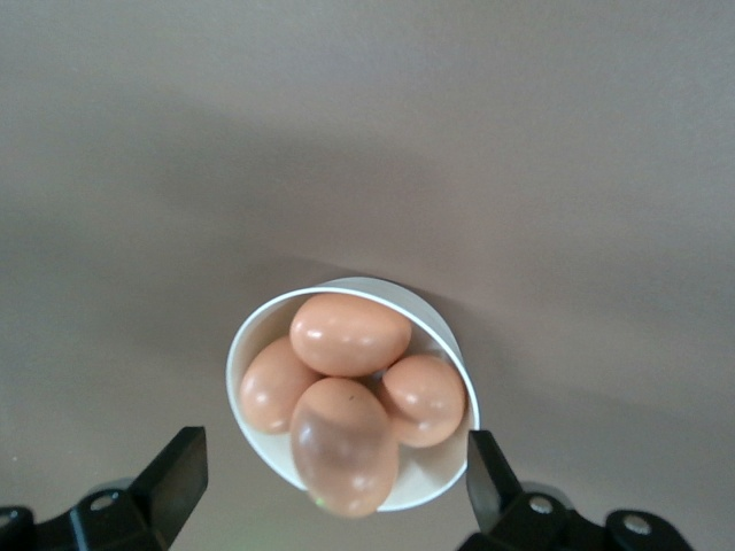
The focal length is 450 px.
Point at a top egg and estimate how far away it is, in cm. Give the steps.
Position in the image: (350, 334)
Opposite edges: (293, 319), (402, 355)
Apparent size = sqrt((402 - 293)^2 + (355 - 319)^2) = 115 px
Physical size: about 5.2 cm
Depth = focal length * physical size / apparent size = 450 * 5.2 / 115 = 20.3 cm
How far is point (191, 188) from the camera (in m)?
0.234
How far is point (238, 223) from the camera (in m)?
0.233
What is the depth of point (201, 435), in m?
0.146
